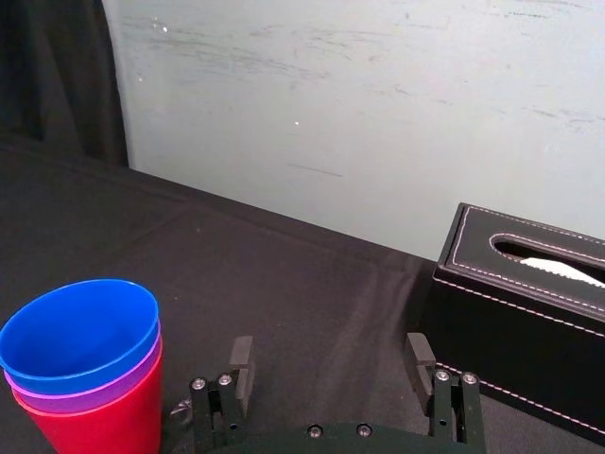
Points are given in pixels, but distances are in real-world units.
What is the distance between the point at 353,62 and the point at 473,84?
0.673 ft

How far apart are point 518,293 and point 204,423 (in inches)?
7.87

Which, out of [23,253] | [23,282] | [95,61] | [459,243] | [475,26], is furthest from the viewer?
[95,61]

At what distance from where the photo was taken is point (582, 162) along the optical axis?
0.581 m

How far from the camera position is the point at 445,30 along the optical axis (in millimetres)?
580

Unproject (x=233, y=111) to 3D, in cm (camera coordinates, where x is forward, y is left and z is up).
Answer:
(79.6, 15.7, 26.1)

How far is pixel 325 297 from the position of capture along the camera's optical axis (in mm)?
362

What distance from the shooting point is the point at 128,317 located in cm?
20.0

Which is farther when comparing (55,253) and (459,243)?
(55,253)

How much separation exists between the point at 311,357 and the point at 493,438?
138mm

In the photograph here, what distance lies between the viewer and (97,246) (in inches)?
15.60

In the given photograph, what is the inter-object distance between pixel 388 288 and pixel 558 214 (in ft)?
1.410

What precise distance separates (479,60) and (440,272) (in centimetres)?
47.6

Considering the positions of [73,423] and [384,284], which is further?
[384,284]

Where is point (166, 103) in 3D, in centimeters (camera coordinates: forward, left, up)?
(85.5, 32.2, 29.9)

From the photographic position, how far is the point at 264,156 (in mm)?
813

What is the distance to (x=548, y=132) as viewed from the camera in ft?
1.909

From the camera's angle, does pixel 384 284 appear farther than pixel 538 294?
Yes

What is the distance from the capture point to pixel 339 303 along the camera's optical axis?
35.7 centimetres

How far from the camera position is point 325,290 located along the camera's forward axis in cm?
37.1

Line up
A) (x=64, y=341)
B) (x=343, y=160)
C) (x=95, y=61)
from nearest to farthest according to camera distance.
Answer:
(x=64, y=341) → (x=343, y=160) → (x=95, y=61)

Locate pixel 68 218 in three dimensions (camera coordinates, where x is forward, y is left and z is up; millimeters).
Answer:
(439, 283, 18)

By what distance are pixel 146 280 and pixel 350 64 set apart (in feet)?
1.685
